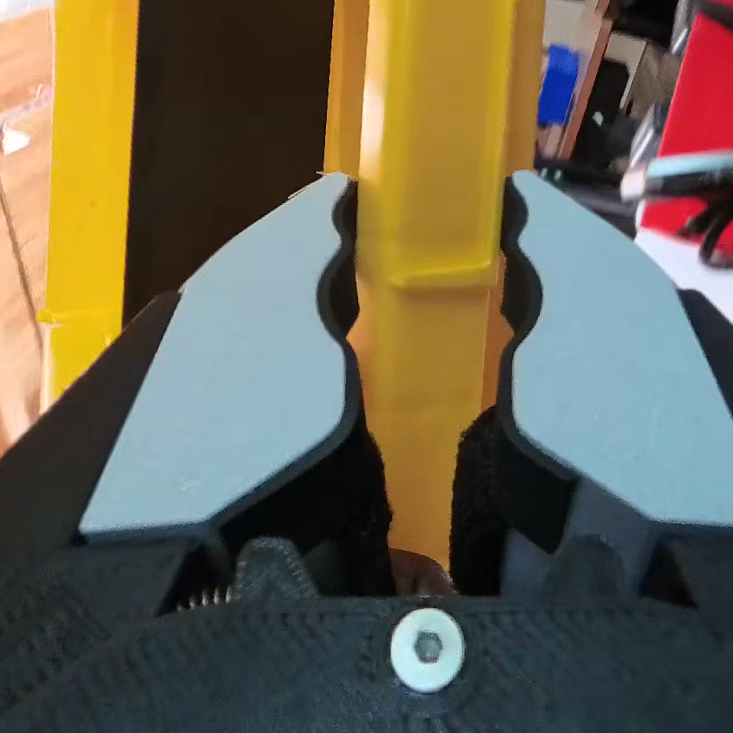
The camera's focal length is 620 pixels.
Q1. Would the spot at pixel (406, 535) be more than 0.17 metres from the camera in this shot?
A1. No.

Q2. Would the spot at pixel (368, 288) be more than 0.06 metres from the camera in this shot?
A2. Yes.

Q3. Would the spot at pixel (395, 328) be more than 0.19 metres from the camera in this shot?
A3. No.

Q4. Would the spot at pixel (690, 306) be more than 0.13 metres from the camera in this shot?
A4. No.

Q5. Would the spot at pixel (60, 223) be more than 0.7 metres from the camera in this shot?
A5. No.

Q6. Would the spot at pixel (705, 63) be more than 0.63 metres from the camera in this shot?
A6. No.

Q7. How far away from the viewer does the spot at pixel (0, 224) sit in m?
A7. 3.488 metres.

